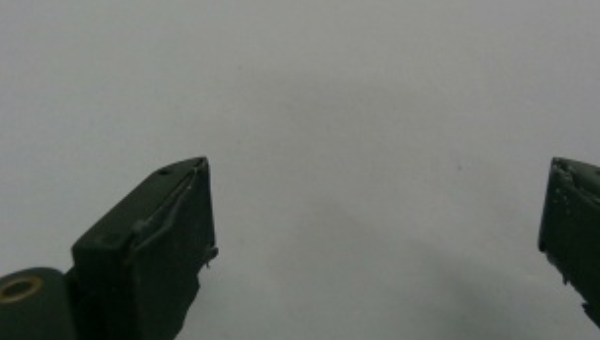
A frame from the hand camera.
Input: Need depth of the spot at pixel (126,150) from the camera. Reply in plain English.
Output: Approximately 15.2 centimeters.
Input: Need depth of the spot at pixel (176,213) from the camera. Reply in plain English.
Output: Approximately 7.9 centimeters.
Input: Need depth of the spot at pixel (44,63) from the camera. Reply in plain English.
Output: Approximately 17.4 centimeters.
Input: Need depth of the spot at pixel (162,91) from the camera. Reply in plain English.
Output: Approximately 16.4 centimeters.
Input: Need depth of the spot at pixel (288,201) from the camera. Reply in plain English.
Output: Approximately 13.9 centimeters.
Input: Need depth of the spot at pixel (168,16) from the camera. Reply in plain English.
Output: Approximately 18.7 centimeters.
